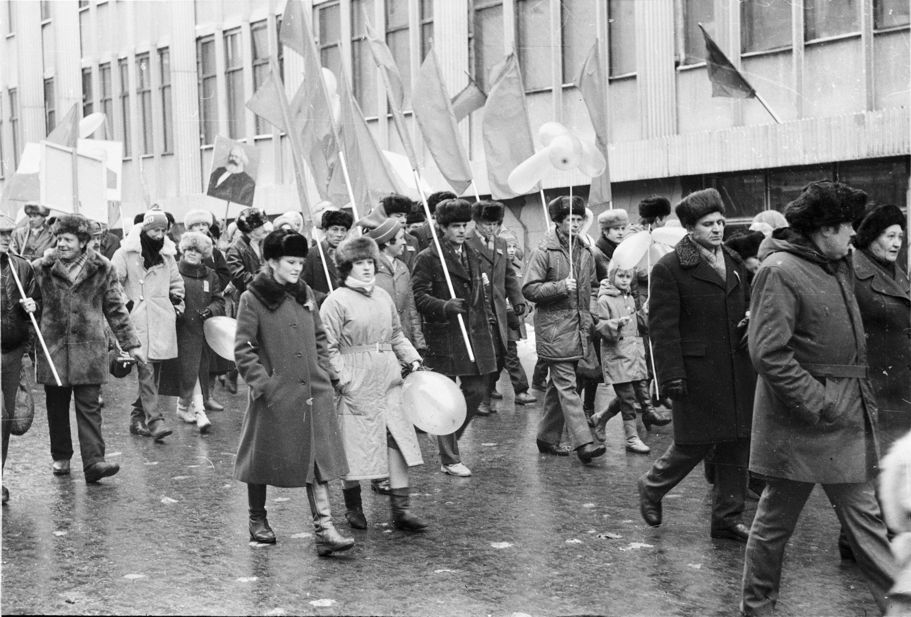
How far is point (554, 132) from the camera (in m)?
10.391
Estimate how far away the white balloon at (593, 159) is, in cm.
1044.5
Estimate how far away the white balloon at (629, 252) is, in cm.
890.6
